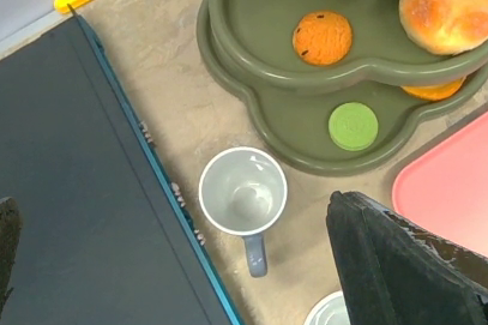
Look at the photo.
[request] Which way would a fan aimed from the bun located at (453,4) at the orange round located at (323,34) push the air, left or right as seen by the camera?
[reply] left
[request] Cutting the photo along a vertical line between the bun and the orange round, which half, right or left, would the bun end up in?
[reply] right
